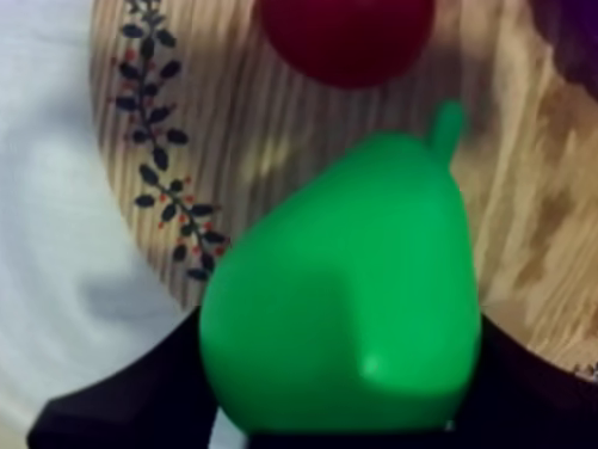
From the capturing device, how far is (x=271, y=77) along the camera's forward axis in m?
0.153

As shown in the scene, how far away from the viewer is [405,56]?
119 mm

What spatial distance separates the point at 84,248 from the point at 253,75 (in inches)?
4.18

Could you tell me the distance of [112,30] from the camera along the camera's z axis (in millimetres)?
138

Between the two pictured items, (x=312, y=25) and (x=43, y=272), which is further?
(x=43, y=272)

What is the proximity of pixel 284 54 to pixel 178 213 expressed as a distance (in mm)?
75

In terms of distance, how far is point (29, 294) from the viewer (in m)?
0.200

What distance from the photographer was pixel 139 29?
139 mm

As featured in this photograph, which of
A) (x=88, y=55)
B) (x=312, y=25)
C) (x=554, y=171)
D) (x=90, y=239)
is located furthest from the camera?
(x=90, y=239)

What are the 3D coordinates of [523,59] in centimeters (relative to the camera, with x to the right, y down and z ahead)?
(8.1, -6.1, 14.6)

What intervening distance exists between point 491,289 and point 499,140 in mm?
65

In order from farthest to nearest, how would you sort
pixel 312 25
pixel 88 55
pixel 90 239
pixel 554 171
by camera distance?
pixel 90 239 > pixel 554 171 > pixel 88 55 > pixel 312 25

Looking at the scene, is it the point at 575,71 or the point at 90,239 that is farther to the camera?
the point at 90,239

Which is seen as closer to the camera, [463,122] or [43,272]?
[463,122]

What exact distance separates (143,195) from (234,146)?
0.126 ft

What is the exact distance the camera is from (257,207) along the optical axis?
6.63 inches

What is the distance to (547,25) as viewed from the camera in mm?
140

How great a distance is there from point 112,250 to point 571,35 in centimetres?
20.5

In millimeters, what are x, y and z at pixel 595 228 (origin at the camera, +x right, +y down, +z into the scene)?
(128, 2, 170)

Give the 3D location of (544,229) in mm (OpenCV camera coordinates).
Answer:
(102, 2, 172)

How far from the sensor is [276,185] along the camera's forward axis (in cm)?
16.6

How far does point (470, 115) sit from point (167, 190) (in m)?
0.113

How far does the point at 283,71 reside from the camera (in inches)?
5.99
